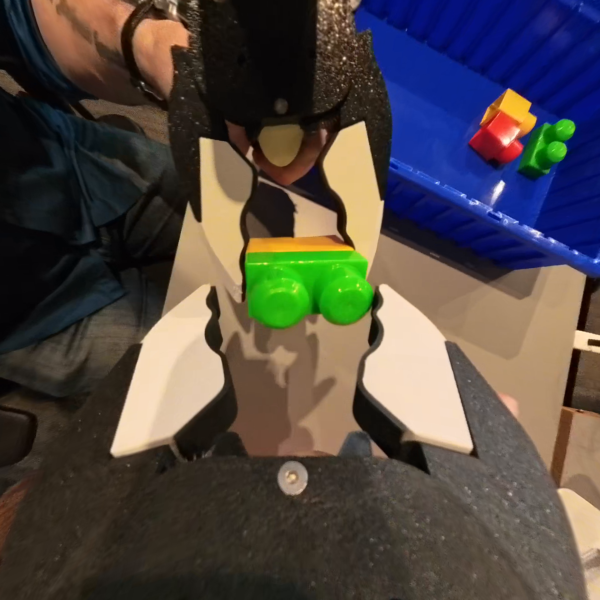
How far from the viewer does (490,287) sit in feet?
1.191

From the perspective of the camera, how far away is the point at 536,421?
0.367 meters

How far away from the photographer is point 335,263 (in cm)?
12.6

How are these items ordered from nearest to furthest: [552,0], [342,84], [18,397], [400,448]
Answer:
[400,448]
[342,84]
[552,0]
[18,397]

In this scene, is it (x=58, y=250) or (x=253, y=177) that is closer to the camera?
(x=253, y=177)

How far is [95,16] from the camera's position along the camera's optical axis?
0.199m

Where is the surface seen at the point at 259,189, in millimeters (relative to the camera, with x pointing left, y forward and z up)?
(54, 332, 146)

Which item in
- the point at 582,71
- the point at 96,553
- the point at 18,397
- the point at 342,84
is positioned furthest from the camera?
the point at 18,397

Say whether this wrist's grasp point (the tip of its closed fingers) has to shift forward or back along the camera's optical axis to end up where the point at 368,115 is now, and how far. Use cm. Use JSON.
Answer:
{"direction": "back", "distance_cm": 2.0}

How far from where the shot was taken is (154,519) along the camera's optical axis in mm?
44

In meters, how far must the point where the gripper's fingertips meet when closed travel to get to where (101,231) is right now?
0.474

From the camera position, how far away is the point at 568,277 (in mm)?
374

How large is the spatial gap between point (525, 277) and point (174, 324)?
467mm

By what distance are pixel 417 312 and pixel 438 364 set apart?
0.090 ft

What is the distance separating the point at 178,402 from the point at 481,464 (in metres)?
0.074

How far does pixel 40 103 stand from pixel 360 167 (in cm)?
58.4

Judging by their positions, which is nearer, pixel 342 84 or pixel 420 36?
pixel 342 84

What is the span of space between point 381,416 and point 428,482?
1.9 centimetres

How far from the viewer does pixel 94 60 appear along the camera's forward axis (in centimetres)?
22.2

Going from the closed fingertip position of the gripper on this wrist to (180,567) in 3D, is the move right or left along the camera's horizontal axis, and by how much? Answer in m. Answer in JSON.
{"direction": "left", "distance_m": 0.017}

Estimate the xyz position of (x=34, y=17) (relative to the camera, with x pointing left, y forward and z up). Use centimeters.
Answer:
(24.2, 23.0, 25.8)

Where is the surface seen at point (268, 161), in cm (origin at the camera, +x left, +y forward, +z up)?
(2.0, 16.3, 9.0)

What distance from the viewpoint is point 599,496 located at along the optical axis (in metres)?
0.376

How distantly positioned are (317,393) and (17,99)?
604 mm

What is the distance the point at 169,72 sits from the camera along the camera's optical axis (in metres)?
0.162

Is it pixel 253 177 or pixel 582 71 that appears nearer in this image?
pixel 253 177

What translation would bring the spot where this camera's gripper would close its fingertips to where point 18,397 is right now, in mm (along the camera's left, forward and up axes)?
(1154, 890, -411)
